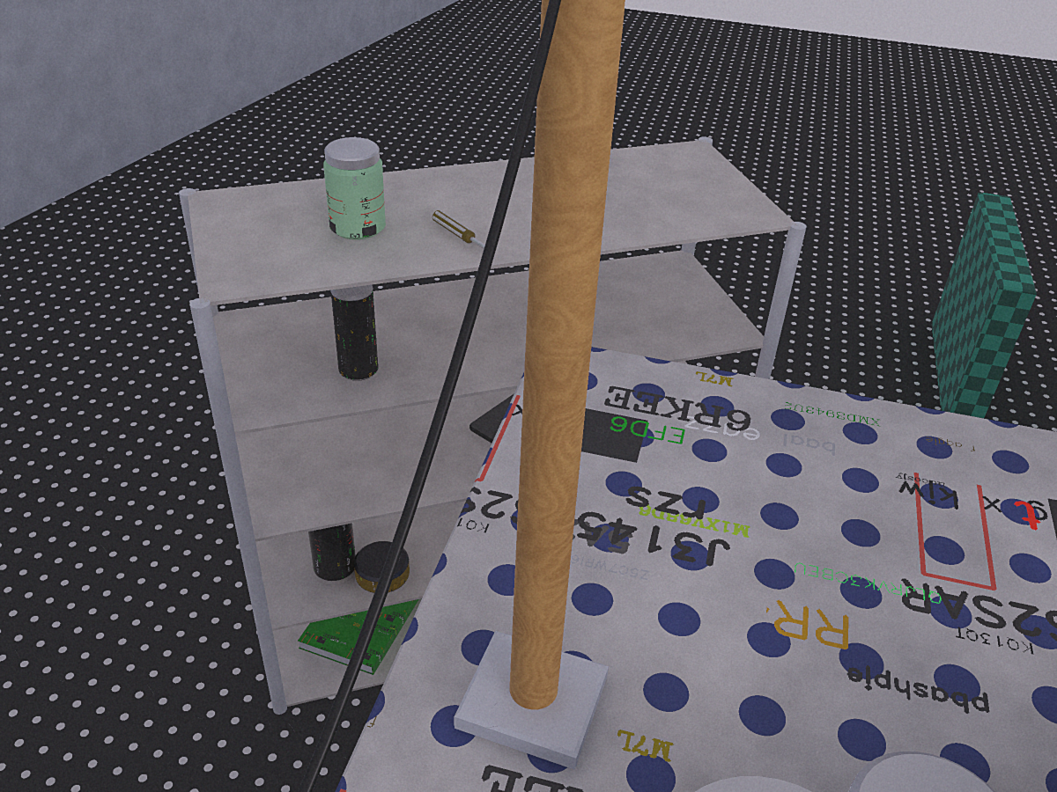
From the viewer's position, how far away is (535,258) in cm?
37.3

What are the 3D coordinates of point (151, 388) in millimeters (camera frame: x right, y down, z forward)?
(-845, -17, 2211)

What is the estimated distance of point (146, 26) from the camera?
2.973m

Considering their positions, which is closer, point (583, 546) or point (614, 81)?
point (614, 81)

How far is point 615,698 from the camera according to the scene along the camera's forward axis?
0.569 metres

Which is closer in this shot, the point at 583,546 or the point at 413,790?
the point at 413,790

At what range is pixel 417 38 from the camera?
4.098m

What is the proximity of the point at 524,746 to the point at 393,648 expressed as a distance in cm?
119.0

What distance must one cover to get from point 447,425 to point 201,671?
0.589 m

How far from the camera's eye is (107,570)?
1.793 m

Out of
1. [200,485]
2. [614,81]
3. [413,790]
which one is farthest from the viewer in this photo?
[200,485]

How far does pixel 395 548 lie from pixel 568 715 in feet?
0.998

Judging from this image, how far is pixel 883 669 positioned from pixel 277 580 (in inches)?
44.41

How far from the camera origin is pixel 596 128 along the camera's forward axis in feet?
1.106

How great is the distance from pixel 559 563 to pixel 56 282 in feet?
7.965

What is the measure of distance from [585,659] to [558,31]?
373 mm

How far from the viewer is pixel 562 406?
1.347ft

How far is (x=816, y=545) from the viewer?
67.1 centimetres

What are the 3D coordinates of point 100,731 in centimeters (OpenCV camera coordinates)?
(-66.7, 52.4, 153.8)

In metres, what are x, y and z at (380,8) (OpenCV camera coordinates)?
(-0.603, -1.575, 4.000)

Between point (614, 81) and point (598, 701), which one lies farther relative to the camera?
point (598, 701)

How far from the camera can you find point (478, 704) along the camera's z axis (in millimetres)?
545

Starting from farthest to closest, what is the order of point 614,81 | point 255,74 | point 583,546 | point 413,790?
point 255,74 → point 583,546 → point 413,790 → point 614,81
